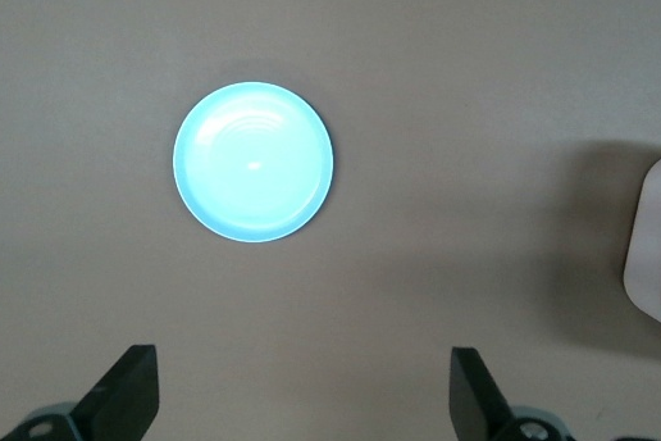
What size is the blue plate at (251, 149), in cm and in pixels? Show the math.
Physical size ≈ 18.6 cm
Opposite edges: (252, 82), (252, 241)
Size in pixels = 241 - 82 = 159 px
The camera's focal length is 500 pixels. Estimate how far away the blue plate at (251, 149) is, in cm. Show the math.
Distance from the camera = focal length * physical size / size in pixels = 500 * 18.6 / 159 = 58.5 cm
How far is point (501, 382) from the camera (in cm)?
61.4
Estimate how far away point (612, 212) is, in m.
0.60
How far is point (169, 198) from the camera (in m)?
0.60
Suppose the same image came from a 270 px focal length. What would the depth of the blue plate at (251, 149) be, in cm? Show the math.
Distance from the camera = focal length * physical size / size in pixels = 270 * 18.6 / 159 = 31.6 cm
